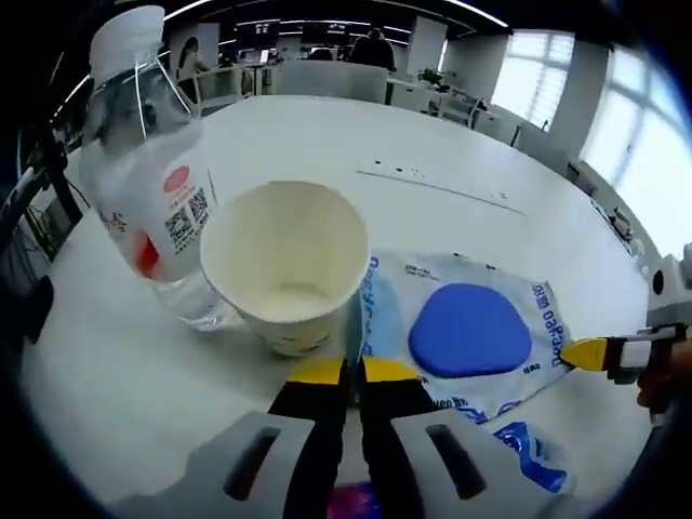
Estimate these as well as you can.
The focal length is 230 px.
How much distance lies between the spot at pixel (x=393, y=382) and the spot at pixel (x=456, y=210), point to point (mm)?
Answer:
roughly 237 mm
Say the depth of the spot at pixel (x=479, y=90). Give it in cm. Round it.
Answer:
It's about 294 cm away.
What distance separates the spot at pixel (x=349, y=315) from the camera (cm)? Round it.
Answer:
Around 14 cm.
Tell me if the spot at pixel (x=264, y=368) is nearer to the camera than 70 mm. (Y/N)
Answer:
N
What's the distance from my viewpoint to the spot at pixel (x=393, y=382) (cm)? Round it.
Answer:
Estimated at 8 cm.
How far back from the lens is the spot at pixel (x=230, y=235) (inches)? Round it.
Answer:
Close to 4 in.
